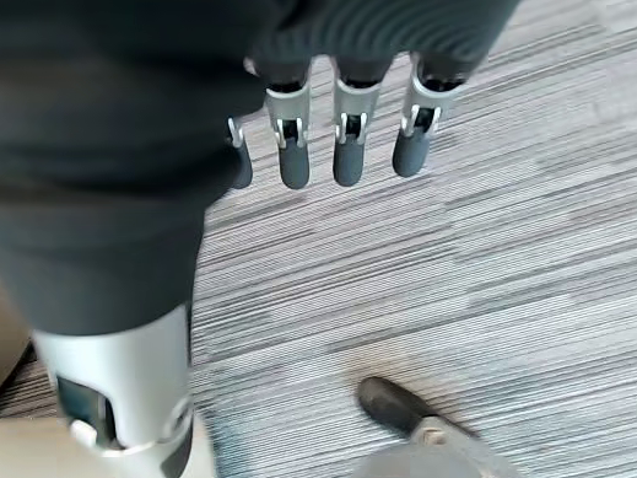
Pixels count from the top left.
The depth at the spot at [545, 447] is 0.52 meters.
Measured from the camera, the spot at [340, 85] is 0.13 meters away.
The estimated depth of the spot at [611, 108] from the camera is 0.63 meters.
